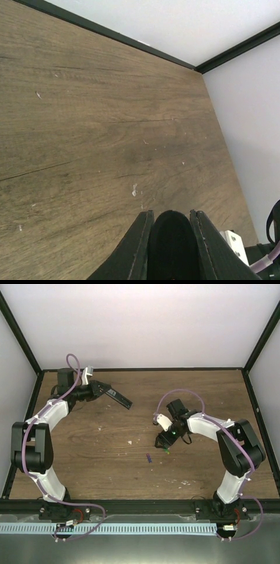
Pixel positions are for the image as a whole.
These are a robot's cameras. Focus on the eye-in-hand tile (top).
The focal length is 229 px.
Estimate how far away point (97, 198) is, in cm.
30.4
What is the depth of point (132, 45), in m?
0.523
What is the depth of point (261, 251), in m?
0.341
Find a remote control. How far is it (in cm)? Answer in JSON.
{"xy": [171, 245], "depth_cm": 6.7}
